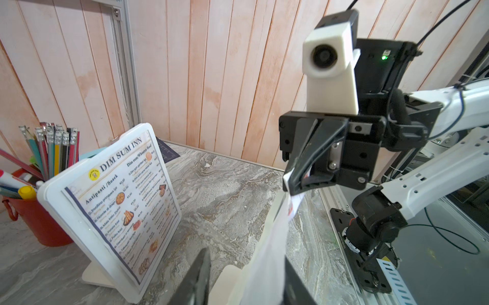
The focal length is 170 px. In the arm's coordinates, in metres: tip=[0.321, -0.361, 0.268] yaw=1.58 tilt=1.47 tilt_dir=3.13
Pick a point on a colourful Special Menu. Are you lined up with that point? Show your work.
Colourful Special Menu: pixel (123, 197)
Where the gripper would land if lowered straight down: below the image
Error right in the image ~ -0.147 m
Error up in the image ~ 0.117 m
Image right, in the arm's axes = (cos(yaw), sin(yaw)) = (cos(1.58), sin(1.58)) = (-0.009, 1.000)
Image up, in the arm's axes = (-sin(yaw), cos(yaw)) = (-1.000, -0.009)
Move = error right * image right + error up * image up = -0.147 * (-0.009, 1.000) + 0.117 * (-1.000, -0.009) = (-0.116, -0.148) m
Target = tip + move = (0.321, -0.361) + (-0.116, -0.148) = (0.205, -0.509) m
Distance to move = sqrt((-0.116)**2 + (-0.148)**2) = 0.188 m
Lined up (within 0.02 m)? 0.188 >= 0.02, so no
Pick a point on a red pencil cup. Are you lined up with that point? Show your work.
Red pencil cup: pixel (51, 236)
Where the gripper would land if lowered straight down: below the image
Error right in the image ~ -0.291 m
Error up in the image ~ 0.124 m
Image right, in the arm's axes = (cos(yaw), sin(yaw)) = (cos(1.58), sin(1.58)) = (-0.009, 1.000)
Image up, in the arm's axes = (-sin(yaw), cos(yaw)) = (-1.000, -0.009)
Move = error right * image right + error up * image up = -0.291 * (-0.009, 1.000) + 0.124 * (-1.000, -0.009) = (-0.121, -0.292) m
Target = tip + move = (0.321, -0.361) + (-0.121, -0.292) = (0.200, -0.653) m
Distance to move = sqrt((-0.121)**2 + (-0.292)**2) = 0.316 m
Lined up (within 0.02 m)? 0.316 >= 0.02, so no
